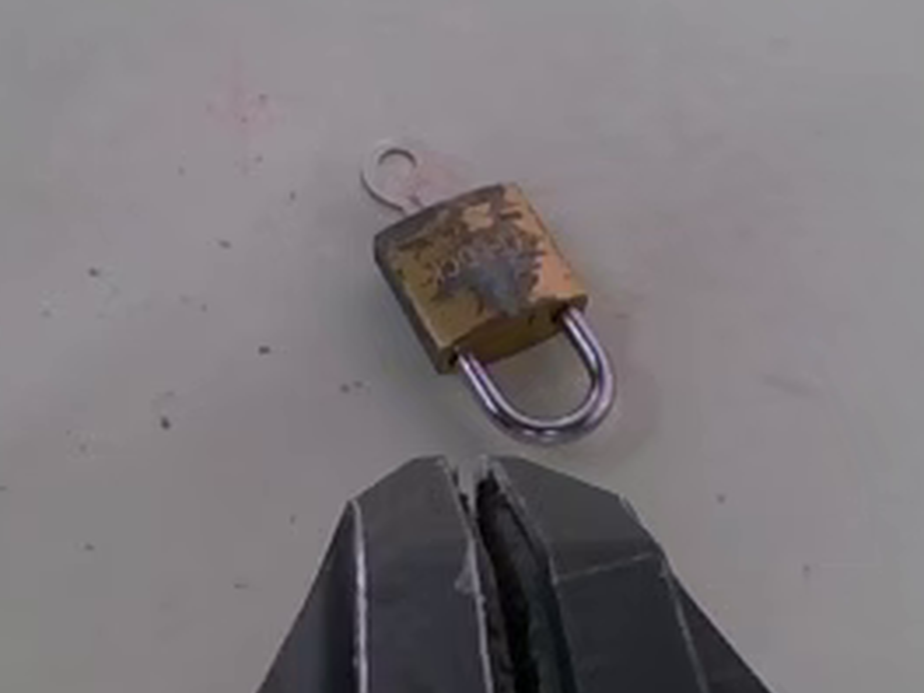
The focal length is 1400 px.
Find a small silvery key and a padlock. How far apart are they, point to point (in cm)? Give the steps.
Small silvery key: at (397, 173), depth: about 22.3 cm
Padlock: at (481, 281), depth: about 19.8 cm
Difference across the image: about 2.3 cm
Depth difference = 22.3 - 19.8 = 2.5 cm
Total distance = sqrt(difference across the image^2 + depth difference^2) = sqrt(2.3^2 + 2.5^2) = 3.4 cm
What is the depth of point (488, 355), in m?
0.20
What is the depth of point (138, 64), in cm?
23.8
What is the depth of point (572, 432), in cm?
19.8
